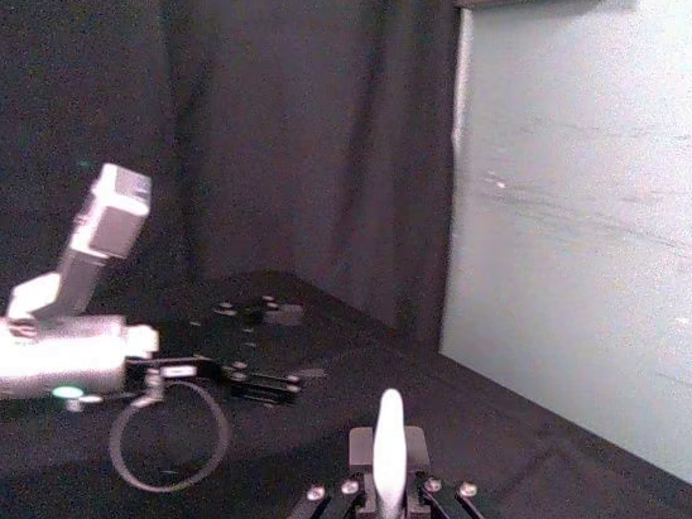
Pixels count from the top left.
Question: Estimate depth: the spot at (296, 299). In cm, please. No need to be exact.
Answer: 81 cm.

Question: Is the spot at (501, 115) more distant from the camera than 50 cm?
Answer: Yes.

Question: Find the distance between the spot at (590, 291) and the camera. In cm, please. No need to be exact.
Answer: 79 cm.

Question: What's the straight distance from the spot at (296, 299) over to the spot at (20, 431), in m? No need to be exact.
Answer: 0.42 m.

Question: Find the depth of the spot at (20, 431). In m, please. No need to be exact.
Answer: 0.47 m.

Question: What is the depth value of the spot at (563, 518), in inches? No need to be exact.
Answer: 16 in.

